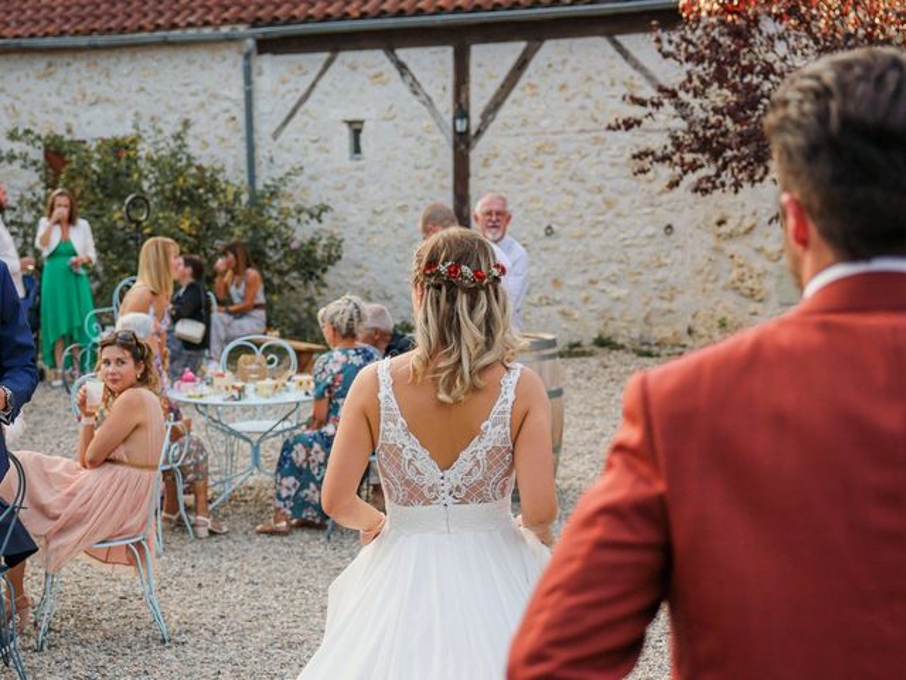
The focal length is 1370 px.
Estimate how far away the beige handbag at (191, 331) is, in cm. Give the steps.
Endpoints: (174, 326), (204, 335)
True span ≈ 23.0 cm
Apparent span = √((204 - 174)² + (335 - 326)²) = 31 px
Distance = focal length · true span / apparent span = 1370 · 23.0 / 31 = 1016.5 cm
